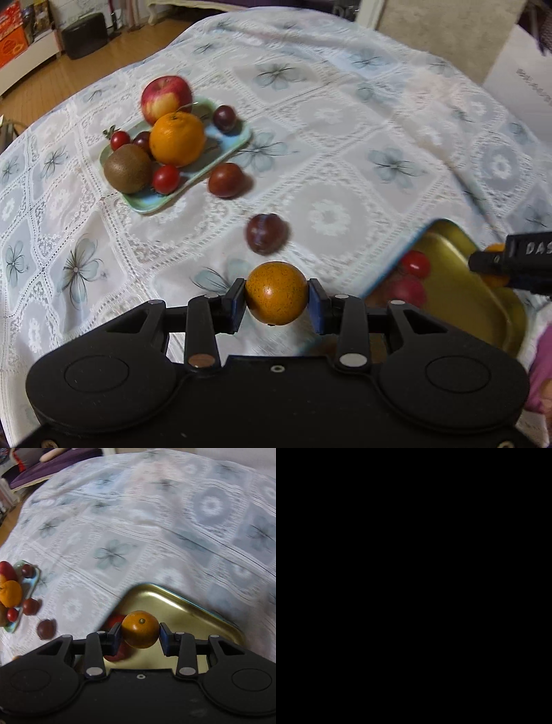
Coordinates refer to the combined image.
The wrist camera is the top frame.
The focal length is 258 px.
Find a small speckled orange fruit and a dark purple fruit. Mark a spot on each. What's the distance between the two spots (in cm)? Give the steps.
Small speckled orange fruit: at (276, 293), depth ≈ 13.2 cm
Dark purple fruit: at (266, 232), depth ≈ 23.9 cm
Gap across the image ≈ 3.0 cm
Depth gap = 23.9 − 13.2 = 10.7 cm
Distance = √(gap across the image² + depth gap²) = √(3.0² + 10.7²) = 11.1 cm
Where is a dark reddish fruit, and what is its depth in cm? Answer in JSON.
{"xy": [226, 180], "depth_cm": 26.6}
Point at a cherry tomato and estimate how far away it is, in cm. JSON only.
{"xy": [416, 264], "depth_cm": 23.2}
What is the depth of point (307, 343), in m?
0.203
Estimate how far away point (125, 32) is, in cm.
146.7
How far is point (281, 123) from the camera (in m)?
0.343
